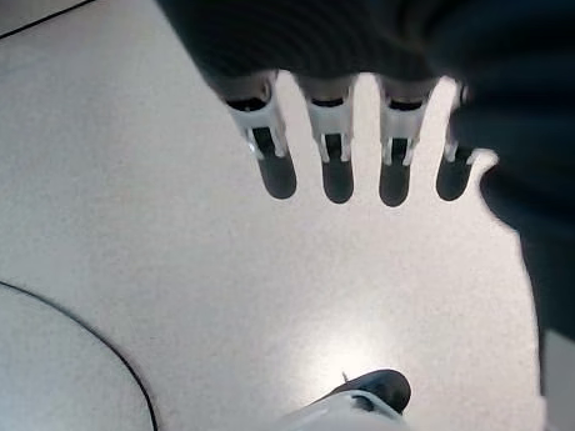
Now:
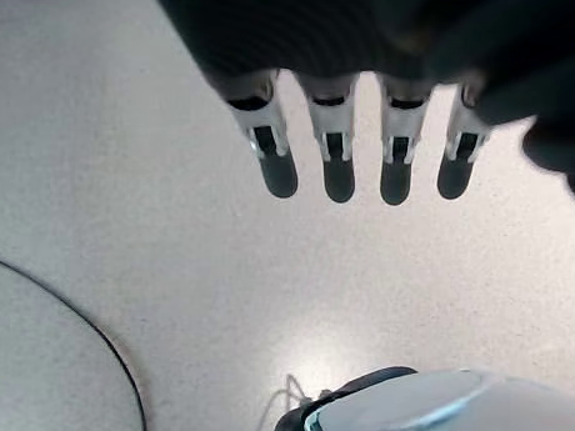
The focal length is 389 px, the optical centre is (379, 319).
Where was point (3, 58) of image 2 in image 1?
[19, 102]
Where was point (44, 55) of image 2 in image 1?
[55, 97]
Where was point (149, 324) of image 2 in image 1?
[157, 341]
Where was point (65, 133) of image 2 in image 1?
[77, 169]
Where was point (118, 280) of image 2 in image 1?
[128, 302]
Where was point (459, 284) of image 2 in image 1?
[444, 288]
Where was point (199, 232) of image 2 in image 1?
[198, 254]
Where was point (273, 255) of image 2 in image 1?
[266, 271]
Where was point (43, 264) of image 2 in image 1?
[64, 291]
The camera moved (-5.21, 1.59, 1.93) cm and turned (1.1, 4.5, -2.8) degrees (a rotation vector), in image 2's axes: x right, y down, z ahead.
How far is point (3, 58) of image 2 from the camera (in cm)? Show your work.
Match in image 1: (19, 102)
Lens distortion: too large to triangulate
Estimated depth ~ 50.6 cm
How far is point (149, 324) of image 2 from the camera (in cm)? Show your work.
Match in image 1: (157, 341)
Lens distortion: small
Without the rotation = (157, 341) rotated by (-1.1, -4.5, 2.8) degrees = (113, 338)
Disparity in x = 113 - 149 = -36 px
Pixels from centre = 113 - 379 = -266 px
Depth = (focal length * move right - pixels from centre * move ahead) / disparity = (389 * (-5.21) - (-266) * 1.93) / (-36) = (-2026.69 - (-513.38)) / (-36) = -1513.31 / (-36) = 42.0 cm
